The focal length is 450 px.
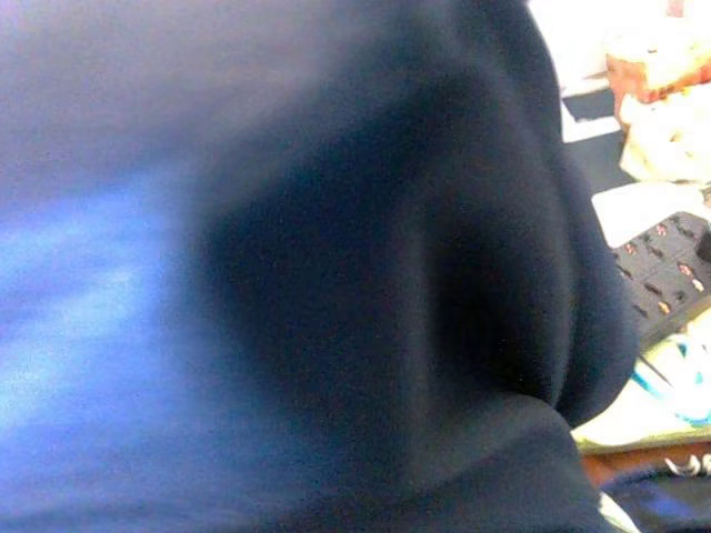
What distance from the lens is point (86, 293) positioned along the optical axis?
2.41 inches

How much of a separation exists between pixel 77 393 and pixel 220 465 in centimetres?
2.3

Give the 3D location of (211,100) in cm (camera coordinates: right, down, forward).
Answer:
(-2.0, -2.2, 6.2)

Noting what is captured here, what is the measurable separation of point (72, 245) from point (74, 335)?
12 millimetres

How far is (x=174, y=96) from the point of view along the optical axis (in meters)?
0.06

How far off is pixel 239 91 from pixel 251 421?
0.05m

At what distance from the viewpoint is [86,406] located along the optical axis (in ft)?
0.20

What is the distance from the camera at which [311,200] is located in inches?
2.63

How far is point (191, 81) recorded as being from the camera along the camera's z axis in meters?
0.06

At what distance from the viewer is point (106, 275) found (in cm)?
6.2

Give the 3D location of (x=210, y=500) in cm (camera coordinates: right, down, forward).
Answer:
(-2.2, 3.6, 6.8)

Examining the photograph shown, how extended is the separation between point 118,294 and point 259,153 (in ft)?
0.09

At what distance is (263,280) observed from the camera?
0.07 meters

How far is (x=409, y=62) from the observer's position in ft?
0.22

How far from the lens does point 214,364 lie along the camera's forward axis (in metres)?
0.07

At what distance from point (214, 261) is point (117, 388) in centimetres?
2.2

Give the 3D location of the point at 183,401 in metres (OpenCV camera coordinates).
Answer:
(-0.025, 0.020, 0.065)

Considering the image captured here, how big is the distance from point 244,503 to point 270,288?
34 millimetres
